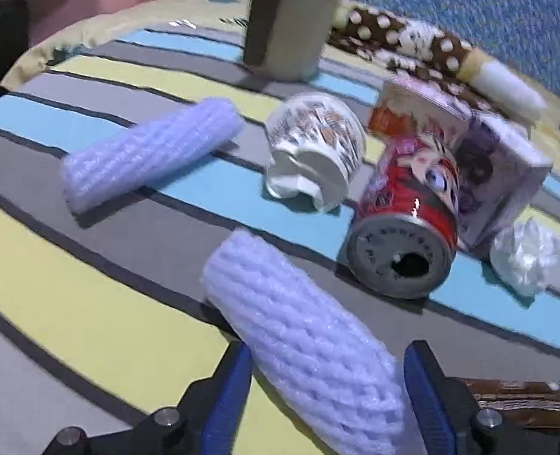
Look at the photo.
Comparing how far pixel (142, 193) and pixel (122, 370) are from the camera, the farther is pixel (142, 193).
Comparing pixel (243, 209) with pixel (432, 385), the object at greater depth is pixel (243, 209).
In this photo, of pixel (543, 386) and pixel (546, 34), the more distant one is pixel (546, 34).
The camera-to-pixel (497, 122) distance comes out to seventeen centimetres.
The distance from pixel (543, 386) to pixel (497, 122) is fifteen centimetres.
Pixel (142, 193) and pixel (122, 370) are ten centimetres apart.
